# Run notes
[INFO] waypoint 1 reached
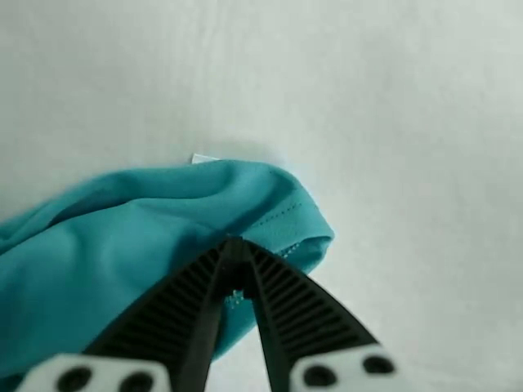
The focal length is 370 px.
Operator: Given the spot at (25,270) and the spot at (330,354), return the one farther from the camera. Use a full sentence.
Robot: Of the spot at (25,270) and the spot at (330,354), the camera is farther from the spot at (25,270).
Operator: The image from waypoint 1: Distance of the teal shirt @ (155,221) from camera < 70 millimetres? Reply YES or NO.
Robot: NO
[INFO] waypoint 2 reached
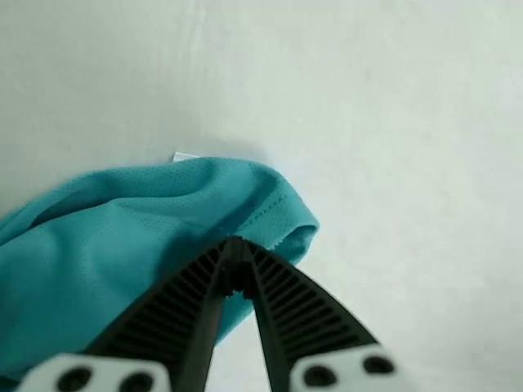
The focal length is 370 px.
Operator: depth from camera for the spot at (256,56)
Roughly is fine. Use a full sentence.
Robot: Relative to the camera, the spot at (256,56) sits at a depth of 141 millimetres.
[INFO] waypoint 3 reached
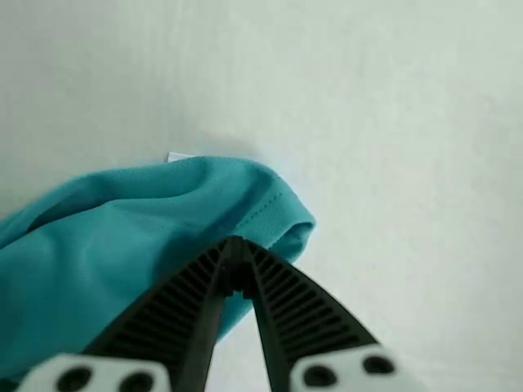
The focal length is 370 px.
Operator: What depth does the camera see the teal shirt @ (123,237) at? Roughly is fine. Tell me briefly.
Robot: The depth of the teal shirt @ (123,237) is 135 millimetres.
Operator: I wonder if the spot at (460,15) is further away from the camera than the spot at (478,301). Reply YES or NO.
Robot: NO
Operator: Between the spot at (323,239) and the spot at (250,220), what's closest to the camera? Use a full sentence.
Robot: Of the spot at (250,220) and the spot at (323,239), the one nearer the lens is the spot at (250,220).
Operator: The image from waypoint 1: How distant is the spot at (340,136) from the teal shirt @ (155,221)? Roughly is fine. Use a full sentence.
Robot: A straight line from the teal shirt @ (155,221) to the spot at (340,136) would be 79 millimetres long.
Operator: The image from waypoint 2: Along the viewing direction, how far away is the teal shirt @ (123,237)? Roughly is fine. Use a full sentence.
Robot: Seen from the camera, the teal shirt @ (123,237) lies at a depth of 134 millimetres.
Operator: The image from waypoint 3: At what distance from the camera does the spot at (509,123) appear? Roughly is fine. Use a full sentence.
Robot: The distance between the lens and the spot at (509,123) is 148 millimetres.
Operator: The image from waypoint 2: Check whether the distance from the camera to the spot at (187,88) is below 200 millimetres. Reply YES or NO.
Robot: YES
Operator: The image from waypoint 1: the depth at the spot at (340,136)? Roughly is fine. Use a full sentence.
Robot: From where the picture was taken, the spot at (340,136) is about 149 millimetres away.
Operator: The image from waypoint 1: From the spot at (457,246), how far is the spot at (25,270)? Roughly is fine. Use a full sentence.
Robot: From the spot at (457,246) to the spot at (25,270) it is 171 millimetres.
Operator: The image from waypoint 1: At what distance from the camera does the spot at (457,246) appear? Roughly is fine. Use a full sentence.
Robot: From the look of it, the spot at (457,246) is 160 millimetres from the camera.
